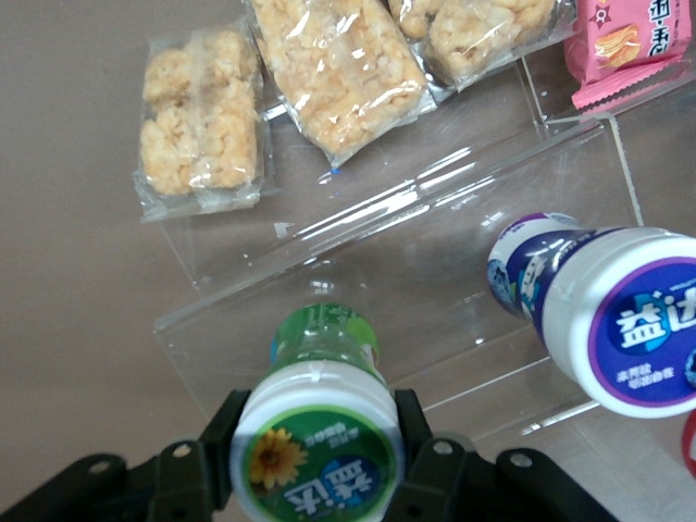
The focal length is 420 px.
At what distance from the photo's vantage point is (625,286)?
0.11 m

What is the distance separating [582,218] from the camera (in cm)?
19.8

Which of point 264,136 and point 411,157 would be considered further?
point 411,157

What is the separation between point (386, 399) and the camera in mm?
129

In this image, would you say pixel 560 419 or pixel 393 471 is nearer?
pixel 393 471

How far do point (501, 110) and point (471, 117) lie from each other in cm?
1.9

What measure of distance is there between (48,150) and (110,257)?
78mm

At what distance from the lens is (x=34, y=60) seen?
261 millimetres

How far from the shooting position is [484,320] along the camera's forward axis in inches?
10.74

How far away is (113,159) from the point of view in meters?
0.27

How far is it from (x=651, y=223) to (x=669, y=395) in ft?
0.68

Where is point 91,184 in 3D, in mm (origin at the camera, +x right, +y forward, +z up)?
(-173, 276, 51)

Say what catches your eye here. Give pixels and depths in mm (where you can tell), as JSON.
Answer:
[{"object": "green gum", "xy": [322, 418], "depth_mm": 119}, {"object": "snack bags", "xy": [201, 136], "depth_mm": 218}, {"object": "acrylic stand", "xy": [436, 271]}]

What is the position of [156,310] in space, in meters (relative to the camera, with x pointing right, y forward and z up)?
(-0.138, 0.293, -0.034)

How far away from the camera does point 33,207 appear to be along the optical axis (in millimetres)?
279

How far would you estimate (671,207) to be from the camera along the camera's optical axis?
0.919 ft

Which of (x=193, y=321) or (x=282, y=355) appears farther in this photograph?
(x=193, y=321)

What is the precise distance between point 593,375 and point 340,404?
0.07m
